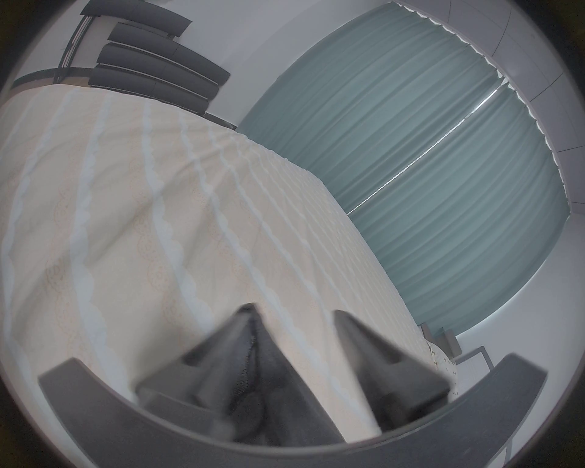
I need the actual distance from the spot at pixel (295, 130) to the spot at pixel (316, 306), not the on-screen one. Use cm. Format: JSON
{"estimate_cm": 163.4}

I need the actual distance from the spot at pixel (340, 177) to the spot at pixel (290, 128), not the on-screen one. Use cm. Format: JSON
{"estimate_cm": 72.3}

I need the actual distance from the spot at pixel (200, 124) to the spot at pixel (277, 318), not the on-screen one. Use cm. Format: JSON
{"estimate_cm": 40.2}

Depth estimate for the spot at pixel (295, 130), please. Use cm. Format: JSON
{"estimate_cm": 139.6}

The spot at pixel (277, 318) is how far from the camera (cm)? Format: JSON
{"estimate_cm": 15.6}

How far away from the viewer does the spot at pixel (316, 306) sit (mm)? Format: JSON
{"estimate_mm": 217}

